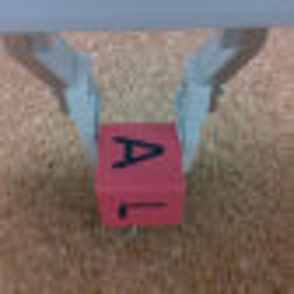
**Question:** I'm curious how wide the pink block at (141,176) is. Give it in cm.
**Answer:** 3.7 cm.

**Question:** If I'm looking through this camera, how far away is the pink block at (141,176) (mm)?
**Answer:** 154 mm.

